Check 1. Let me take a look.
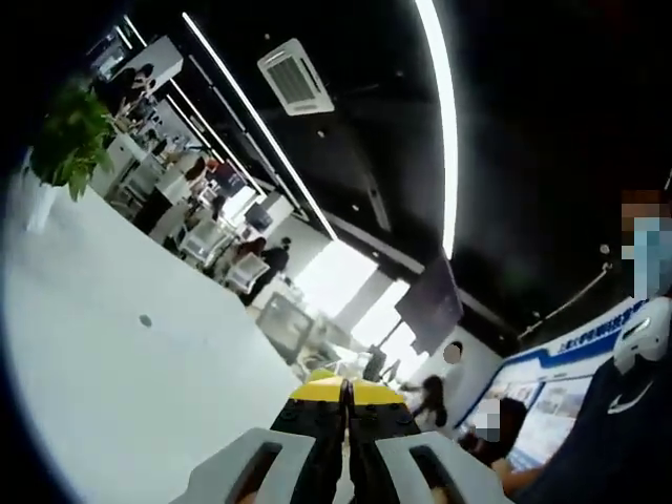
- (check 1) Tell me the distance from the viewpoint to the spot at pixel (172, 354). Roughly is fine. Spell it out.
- thirty-nine centimetres
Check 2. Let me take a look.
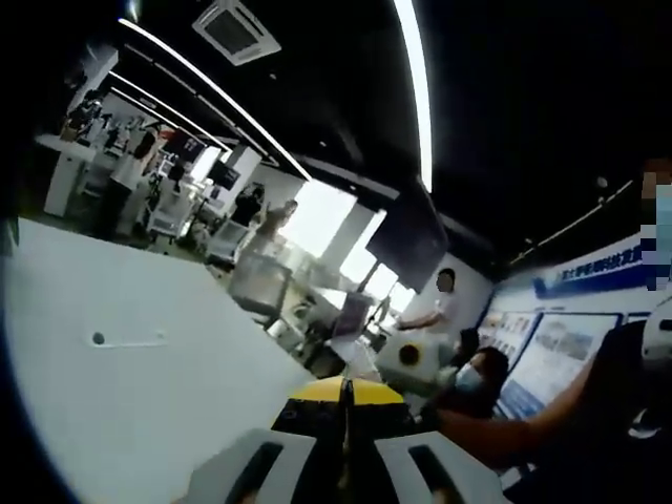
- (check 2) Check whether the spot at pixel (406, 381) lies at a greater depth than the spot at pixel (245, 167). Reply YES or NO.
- NO
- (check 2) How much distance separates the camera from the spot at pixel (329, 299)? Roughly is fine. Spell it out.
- two hundred twenty-seven centimetres
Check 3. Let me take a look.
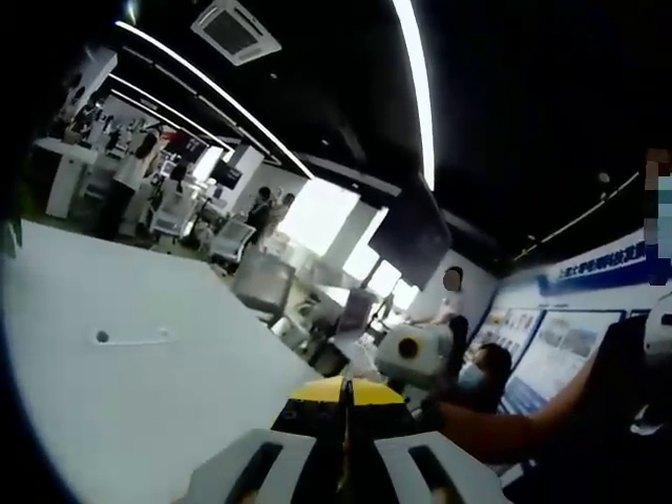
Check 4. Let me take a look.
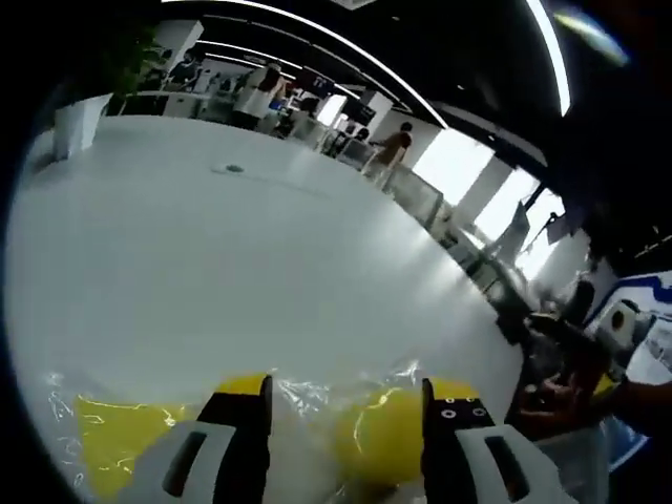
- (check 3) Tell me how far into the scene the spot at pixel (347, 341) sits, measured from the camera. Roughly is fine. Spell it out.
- ninety-seven centimetres
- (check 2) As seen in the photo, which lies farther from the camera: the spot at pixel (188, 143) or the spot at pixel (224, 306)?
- the spot at pixel (188, 143)
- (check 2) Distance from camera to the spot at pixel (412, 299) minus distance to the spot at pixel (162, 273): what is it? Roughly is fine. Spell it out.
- three hundred fifty-three centimetres
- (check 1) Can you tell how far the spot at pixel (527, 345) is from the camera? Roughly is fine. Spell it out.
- two hundred seventy-five centimetres
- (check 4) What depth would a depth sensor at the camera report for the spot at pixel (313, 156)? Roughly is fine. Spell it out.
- eighty centimetres
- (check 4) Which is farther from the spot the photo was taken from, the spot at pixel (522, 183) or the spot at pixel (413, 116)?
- the spot at pixel (413, 116)
